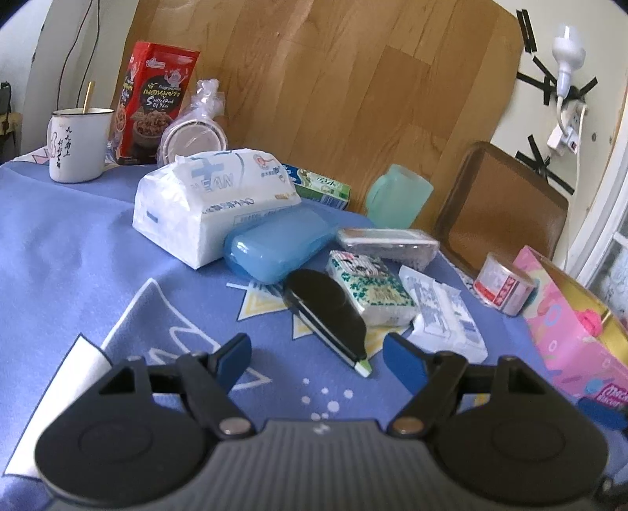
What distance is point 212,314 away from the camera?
0.564 ft

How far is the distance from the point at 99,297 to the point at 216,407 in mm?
133

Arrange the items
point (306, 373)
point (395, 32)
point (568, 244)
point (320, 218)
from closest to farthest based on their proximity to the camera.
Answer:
1. point (306, 373)
2. point (320, 218)
3. point (395, 32)
4. point (568, 244)

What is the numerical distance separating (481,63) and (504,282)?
41.7 centimetres

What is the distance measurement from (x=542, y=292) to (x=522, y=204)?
284mm

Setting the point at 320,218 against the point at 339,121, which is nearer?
the point at 320,218

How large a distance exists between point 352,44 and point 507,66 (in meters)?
0.32

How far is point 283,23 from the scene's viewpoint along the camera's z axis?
36.9 cm

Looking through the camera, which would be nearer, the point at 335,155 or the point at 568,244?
the point at 335,155

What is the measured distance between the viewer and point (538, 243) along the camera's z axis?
0.55 m

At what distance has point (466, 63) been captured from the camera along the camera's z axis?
392mm

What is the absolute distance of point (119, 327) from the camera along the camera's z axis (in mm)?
124

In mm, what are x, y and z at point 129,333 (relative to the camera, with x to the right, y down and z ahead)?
(-100, 33, 127)

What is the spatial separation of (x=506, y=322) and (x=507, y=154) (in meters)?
0.38

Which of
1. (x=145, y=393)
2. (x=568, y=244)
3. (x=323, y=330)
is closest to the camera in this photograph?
(x=145, y=393)

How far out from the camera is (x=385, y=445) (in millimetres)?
53

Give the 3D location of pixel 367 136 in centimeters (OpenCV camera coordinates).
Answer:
(8.3, -23.9, 48.2)

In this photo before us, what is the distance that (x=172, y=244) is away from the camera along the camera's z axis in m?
0.20

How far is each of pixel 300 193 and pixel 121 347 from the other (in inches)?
14.85

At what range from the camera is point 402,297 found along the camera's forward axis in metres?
0.23

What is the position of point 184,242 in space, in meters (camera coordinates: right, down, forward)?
(-0.098, -0.020, 0.193)

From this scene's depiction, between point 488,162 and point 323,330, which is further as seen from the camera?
point 488,162

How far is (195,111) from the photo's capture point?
32.8 centimetres
